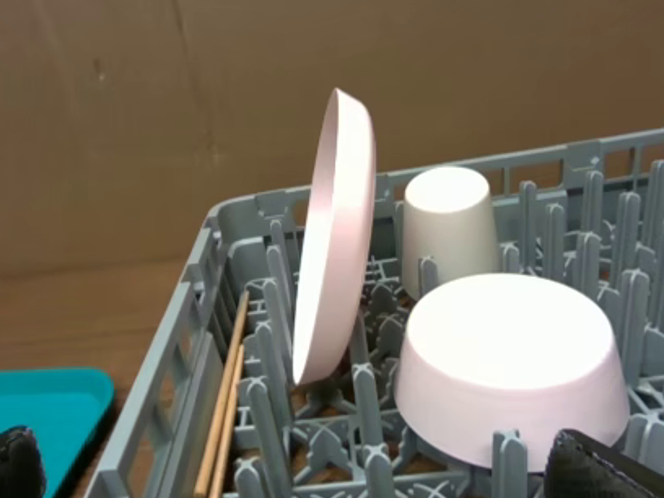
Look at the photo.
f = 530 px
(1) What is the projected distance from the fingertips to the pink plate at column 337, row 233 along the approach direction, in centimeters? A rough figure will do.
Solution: 16 cm
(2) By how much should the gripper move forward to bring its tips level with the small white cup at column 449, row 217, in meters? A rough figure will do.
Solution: 0.26 m
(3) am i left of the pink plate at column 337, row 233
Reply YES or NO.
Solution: YES
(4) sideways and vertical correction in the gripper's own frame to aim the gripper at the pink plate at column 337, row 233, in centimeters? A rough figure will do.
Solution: 2 cm right, 2 cm down
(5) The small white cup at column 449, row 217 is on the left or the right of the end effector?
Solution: right
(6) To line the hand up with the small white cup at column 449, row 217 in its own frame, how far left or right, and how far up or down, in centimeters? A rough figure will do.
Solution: 10 cm right, 5 cm down
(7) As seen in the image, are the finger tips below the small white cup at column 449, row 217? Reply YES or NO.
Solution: YES
